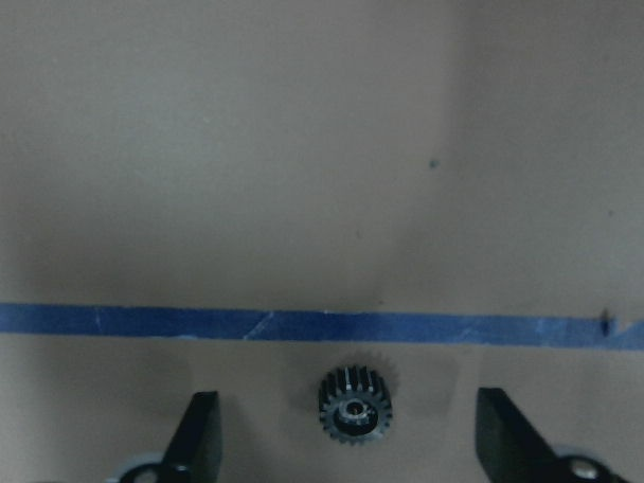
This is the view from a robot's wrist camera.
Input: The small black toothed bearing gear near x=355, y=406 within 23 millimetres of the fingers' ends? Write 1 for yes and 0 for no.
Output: 1
